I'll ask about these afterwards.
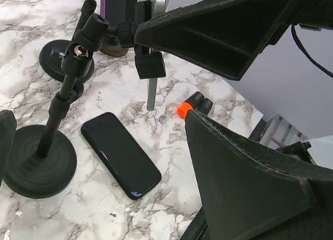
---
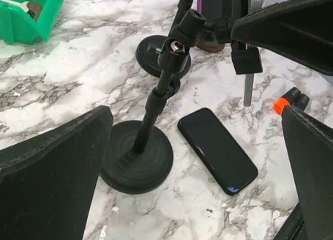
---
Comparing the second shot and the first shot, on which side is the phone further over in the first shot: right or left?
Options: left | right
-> left
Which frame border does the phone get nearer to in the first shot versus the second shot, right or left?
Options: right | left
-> left
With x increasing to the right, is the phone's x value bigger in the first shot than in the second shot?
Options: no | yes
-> no
